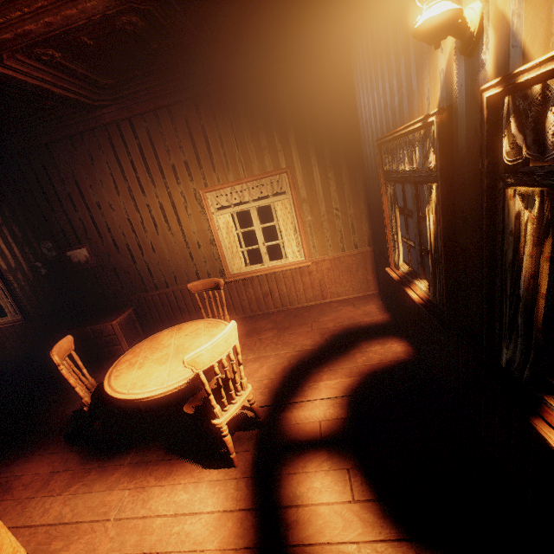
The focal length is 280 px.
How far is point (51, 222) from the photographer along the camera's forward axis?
5.09 metres

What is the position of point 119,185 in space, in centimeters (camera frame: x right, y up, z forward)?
(-272, 157, 477)

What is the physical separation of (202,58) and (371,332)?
168 inches

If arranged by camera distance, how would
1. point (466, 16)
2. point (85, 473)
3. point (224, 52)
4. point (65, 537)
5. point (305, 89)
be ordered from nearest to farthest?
1. point (466, 16)
2. point (65, 537)
3. point (85, 473)
4. point (224, 52)
5. point (305, 89)

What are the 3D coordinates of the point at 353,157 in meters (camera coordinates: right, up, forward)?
(1.21, 1.87, 4.36)

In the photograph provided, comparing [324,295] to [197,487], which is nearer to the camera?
[197,487]

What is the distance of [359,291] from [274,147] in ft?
9.37

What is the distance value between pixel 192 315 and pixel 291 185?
310 cm

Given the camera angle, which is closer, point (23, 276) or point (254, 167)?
point (254, 167)

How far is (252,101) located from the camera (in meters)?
4.20

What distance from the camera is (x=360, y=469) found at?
87.0 inches

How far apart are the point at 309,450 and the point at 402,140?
2.91 meters

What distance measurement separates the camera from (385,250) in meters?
4.12

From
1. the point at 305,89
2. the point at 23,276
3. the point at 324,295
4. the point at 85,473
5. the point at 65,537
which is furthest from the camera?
the point at 23,276

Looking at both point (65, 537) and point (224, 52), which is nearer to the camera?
point (65, 537)

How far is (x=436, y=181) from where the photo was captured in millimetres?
2062

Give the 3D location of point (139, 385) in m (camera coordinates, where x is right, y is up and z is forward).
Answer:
(-1.29, -1.02, 2.61)

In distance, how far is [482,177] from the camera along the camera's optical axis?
4.86 feet

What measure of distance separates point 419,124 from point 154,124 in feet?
13.2

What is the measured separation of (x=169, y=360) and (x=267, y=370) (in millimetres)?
1311

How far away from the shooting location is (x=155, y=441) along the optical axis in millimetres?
2988

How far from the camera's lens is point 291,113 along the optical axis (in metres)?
4.22

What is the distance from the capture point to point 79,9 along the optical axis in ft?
7.48
